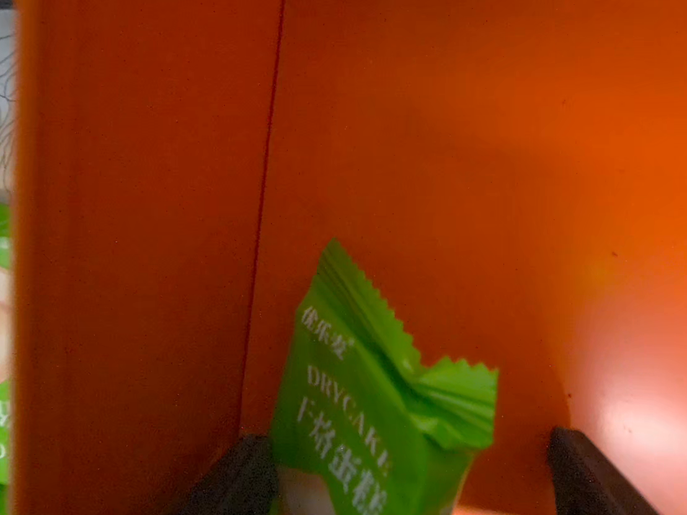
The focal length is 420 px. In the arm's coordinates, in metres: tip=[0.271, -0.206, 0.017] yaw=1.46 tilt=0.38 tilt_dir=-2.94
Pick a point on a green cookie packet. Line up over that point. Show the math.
Green cookie packet: pixel (398, 454)
Spot straight below the gripper: (404, 450)
Offset right in the image ≈ 0.002 m
Offset up in the image ≈ 0.012 m
Image right, in the arm's axes = (cos(yaw), sin(yaw)) = (cos(1.46), sin(1.46)) = (0.111, 0.994)
Image up, in the arm's axes = (-sin(yaw), cos(yaw)) = (-0.994, 0.111)
Move = offset right × image right + offset up × image up = 0.002 × (0.111, 0.994) + 0.012 × (-0.994, 0.111) = (-0.012, 0.003) m
Goal = tip + move = (0.271, -0.206) + (-0.012, 0.003) = (0.259, -0.203) m
Distance to move = √((-0.012)² + 0.003²) = 0.012 m
Lined up already (within 0.02 m)? 0.012 < 0.02, so yes
